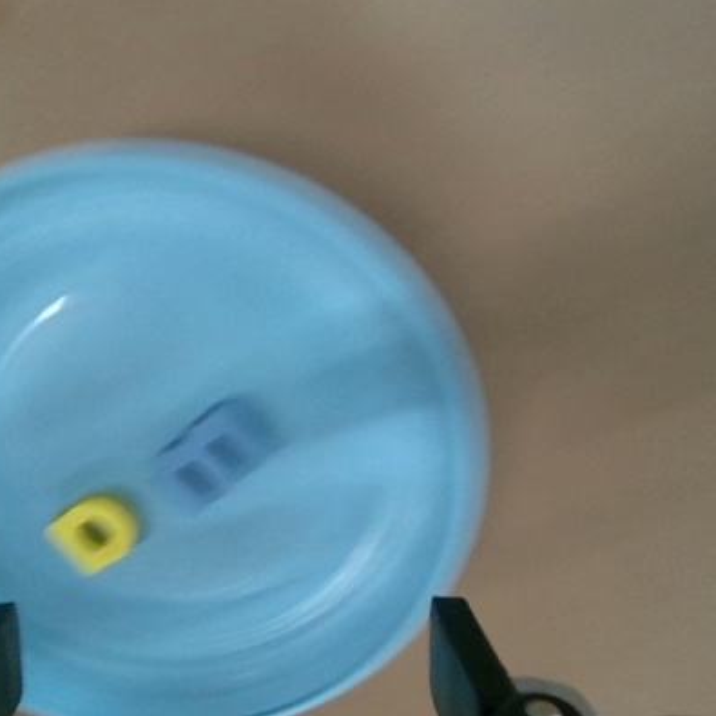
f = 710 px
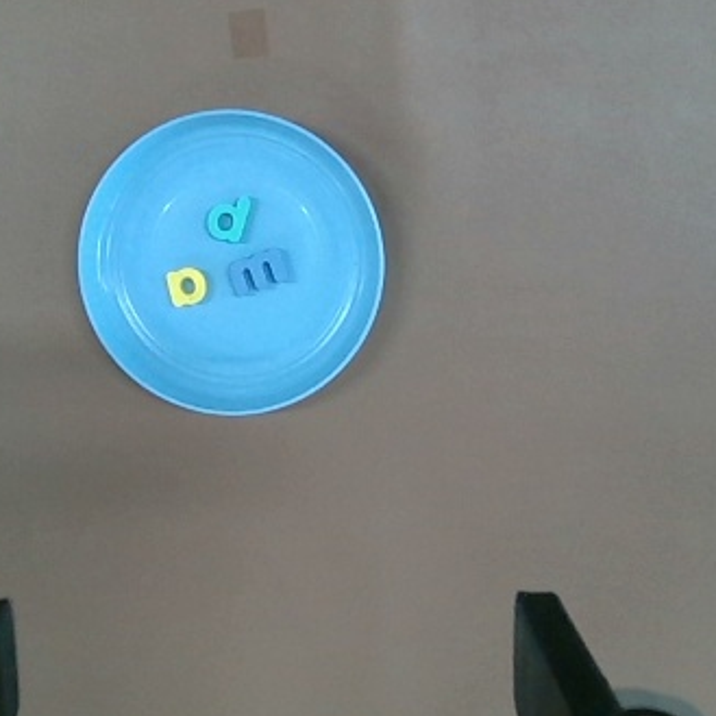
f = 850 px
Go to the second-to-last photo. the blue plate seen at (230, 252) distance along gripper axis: 49 millimetres
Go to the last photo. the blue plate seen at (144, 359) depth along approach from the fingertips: 402 millimetres
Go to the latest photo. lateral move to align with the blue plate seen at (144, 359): Left 109 millimetres
